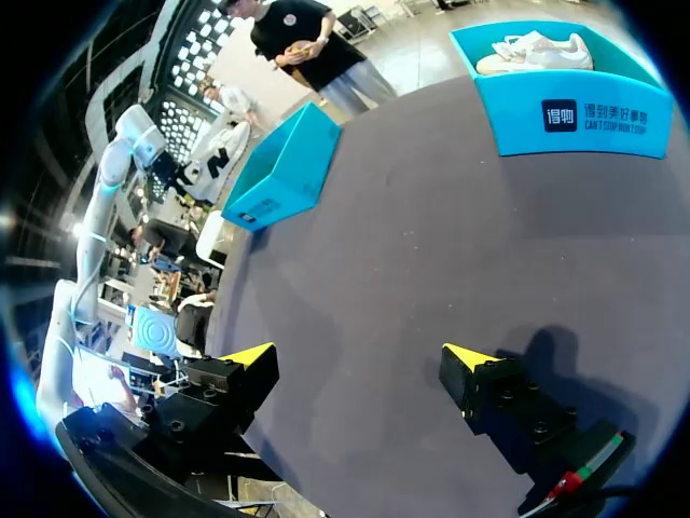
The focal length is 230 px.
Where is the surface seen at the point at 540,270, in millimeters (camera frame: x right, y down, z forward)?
(209, 6, 201)

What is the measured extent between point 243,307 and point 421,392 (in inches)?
22.05

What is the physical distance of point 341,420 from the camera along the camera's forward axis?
0.953ft

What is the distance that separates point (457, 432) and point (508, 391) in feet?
0.704

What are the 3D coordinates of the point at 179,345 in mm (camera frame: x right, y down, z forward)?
(-1363, 607, 1226)

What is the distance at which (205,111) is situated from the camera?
4.425 meters

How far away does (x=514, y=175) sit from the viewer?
9.90 inches

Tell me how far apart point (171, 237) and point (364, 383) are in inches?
119.04

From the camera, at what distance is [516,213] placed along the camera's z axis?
0.238m

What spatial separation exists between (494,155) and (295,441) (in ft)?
2.001

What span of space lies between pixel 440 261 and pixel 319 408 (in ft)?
0.993

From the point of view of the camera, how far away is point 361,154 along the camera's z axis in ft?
1.609

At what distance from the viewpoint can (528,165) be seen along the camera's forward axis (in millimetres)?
239

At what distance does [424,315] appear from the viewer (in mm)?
279

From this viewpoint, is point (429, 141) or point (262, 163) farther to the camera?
point (262, 163)

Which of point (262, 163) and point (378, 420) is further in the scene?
point (262, 163)

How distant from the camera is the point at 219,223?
170.1 cm

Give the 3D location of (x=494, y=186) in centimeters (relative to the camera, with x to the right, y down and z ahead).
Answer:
(19.2, -11.3, 26.9)

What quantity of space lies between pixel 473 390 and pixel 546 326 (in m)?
0.194

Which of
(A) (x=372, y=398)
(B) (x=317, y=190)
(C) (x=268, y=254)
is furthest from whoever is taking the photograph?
(C) (x=268, y=254)

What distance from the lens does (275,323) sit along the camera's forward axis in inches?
18.60

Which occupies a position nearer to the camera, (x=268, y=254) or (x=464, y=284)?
(x=464, y=284)

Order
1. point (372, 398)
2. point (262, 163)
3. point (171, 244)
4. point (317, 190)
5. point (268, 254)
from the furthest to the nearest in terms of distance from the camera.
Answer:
point (171, 244) → point (262, 163) → point (268, 254) → point (317, 190) → point (372, 398)
